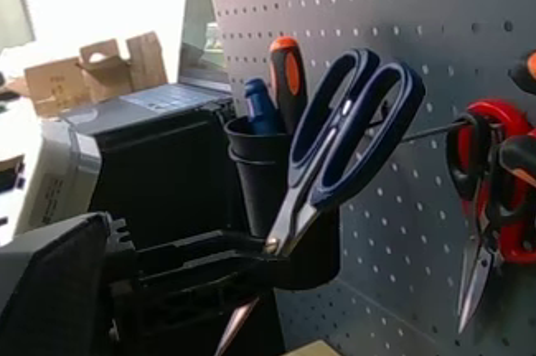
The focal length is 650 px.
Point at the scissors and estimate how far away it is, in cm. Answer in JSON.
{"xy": [327, 173], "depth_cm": 29.2}
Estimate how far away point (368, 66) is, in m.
0.300
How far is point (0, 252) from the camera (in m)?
0.081
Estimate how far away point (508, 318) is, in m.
0.381
